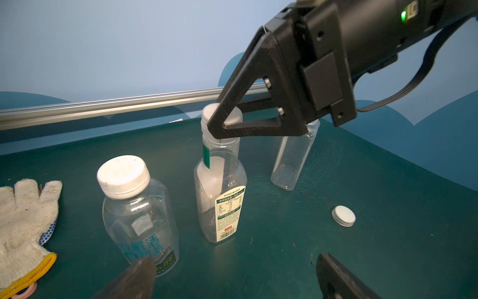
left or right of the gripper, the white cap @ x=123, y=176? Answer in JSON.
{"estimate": "left"}
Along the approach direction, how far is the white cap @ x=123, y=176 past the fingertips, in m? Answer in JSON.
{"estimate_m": 0.052}
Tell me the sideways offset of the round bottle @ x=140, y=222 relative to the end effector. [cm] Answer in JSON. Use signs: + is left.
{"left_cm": 8.5}
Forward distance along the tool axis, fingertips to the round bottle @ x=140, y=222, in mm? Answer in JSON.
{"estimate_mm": 49}
